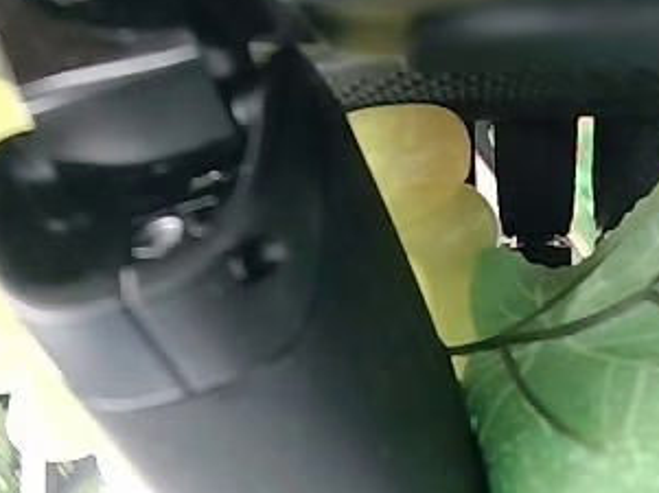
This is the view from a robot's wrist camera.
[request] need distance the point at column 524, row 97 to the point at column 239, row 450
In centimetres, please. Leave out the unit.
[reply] 6
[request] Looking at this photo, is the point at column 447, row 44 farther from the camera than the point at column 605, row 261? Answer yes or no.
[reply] No
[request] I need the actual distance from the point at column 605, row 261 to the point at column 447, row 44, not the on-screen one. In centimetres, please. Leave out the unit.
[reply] 5
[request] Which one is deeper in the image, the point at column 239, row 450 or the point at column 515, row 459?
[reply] point at column 515, row 459
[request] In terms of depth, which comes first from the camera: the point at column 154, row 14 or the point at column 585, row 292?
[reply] point at column 154, row 14
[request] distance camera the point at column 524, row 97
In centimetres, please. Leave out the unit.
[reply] 9
